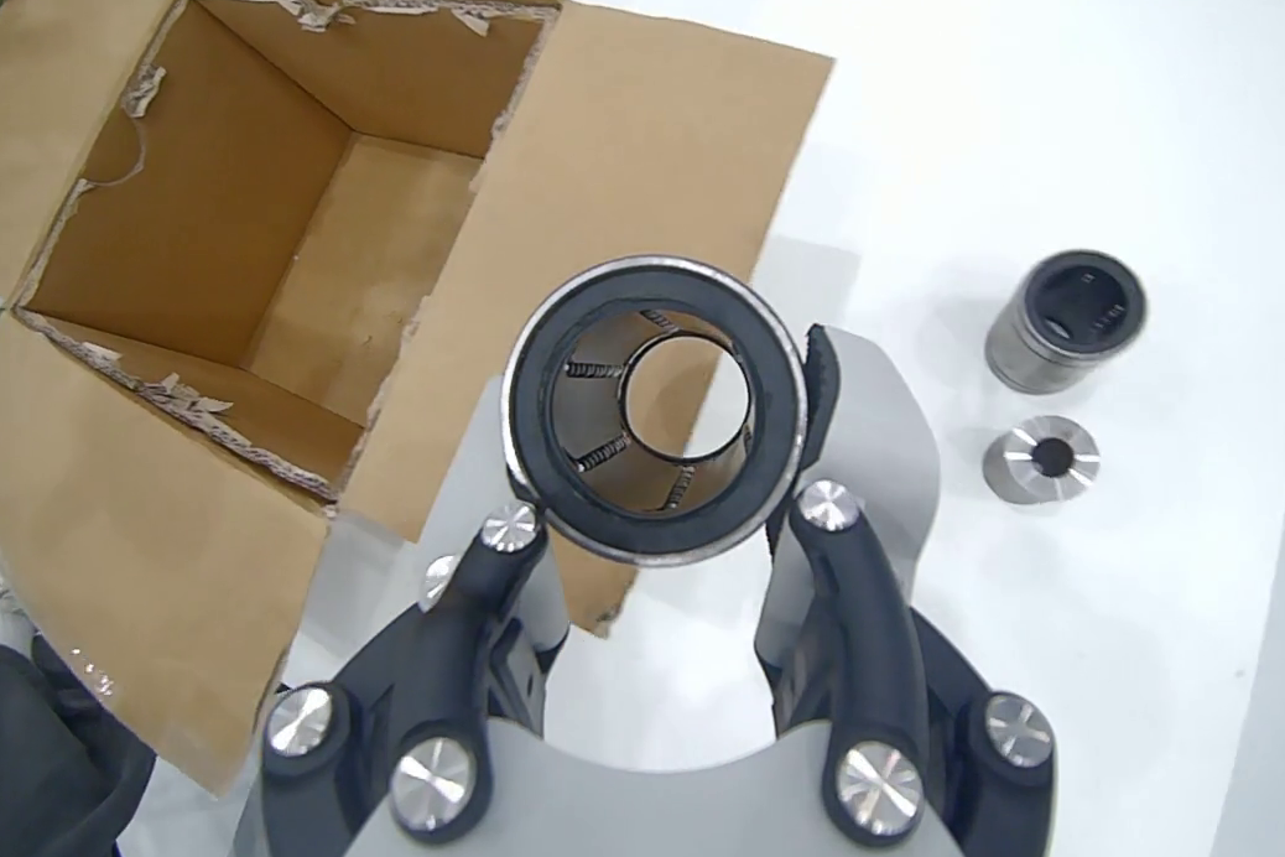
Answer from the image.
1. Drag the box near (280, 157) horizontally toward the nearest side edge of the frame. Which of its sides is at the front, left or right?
left
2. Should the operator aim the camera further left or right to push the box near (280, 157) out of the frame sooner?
right
